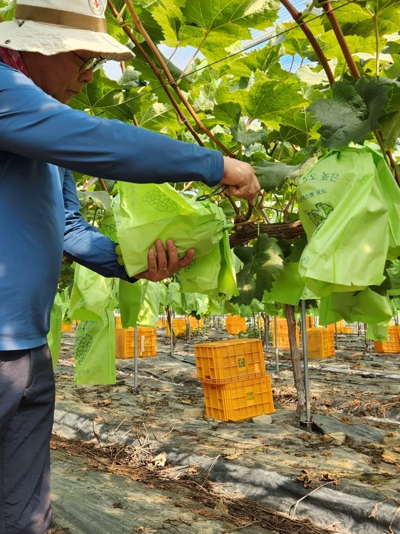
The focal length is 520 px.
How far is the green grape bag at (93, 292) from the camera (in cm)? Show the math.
Edges: (81, 265), (72, 320)
True size ≈ 25.5 cm
Apparent size = √((81 − 72)² + (320 − 265)²) = 56 px
Depth = focal length × true size / apparent size = 520 × 25.5 / 56 = 236.8 cm
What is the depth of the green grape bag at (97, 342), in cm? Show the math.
Edges: (104, 311), (105, 384)
True size ≈ 32.2 cm
Apparent size = √((105 − 104)² + (384 − 311)²) = 73 px
Depth = focal length × true size / apparent size = 520 × 32.2 / 73 = 229.4 cm
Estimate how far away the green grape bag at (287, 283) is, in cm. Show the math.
Edges: (298, 262), (274, 302)
True size ≈ 23.6 cm
Apparent size = √((298 − 274)² + (302 − 262)²) = 47 px
Depth = focal length × true size / apparent size = 520 × 23.6 / 47 = 261.1 cm
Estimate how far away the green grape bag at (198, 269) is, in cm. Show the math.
Edges: (214, 247), (214, 290)
True size ≈ 14.1 cm
Apparent size = 290 − 247 = 43 px
Depth = focal length × true size / apparent size = 520 × 14.1 / 43 = 170.5 cm
